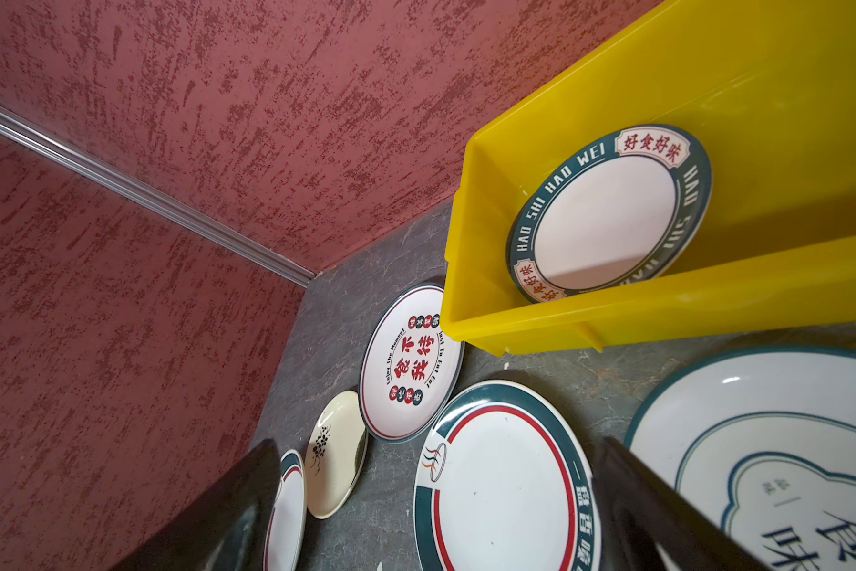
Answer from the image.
Direction to move the blue-outlined plate at pixel (505, 506) so it's aligned with the gripper (right/left, image frame)? Return JSON.
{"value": "left"}
up or down in the image to move the gripper away from the blue-outlined plate at pixel (505, 506)? Return JSON.
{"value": "up"}
Is the blue-outlined plate at pixel (505, 506) on the right-hand or left-hand side of the yellow plastic bin at pixel (772, 76) in this picture? Return JSON.
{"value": "left"}
In this photo, would you say the yellow plastic bin at pixel (772, 76) is down or up from the blue-outlined plate at pixel (505, 506)? Return JSON.
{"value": "up"}
